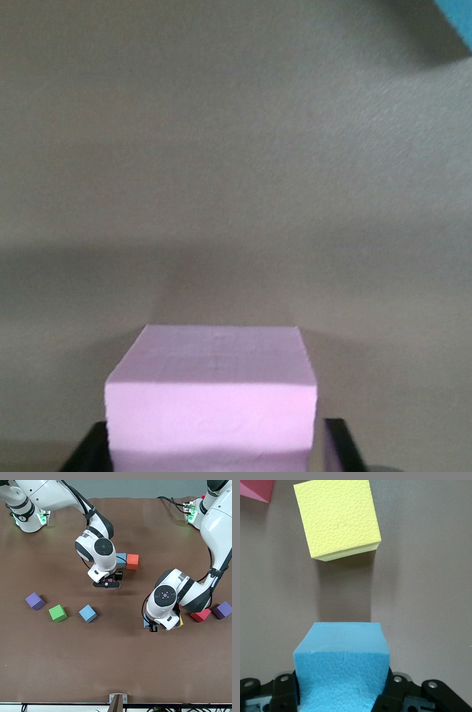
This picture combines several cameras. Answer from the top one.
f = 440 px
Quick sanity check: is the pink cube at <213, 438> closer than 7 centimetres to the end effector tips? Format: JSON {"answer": true}
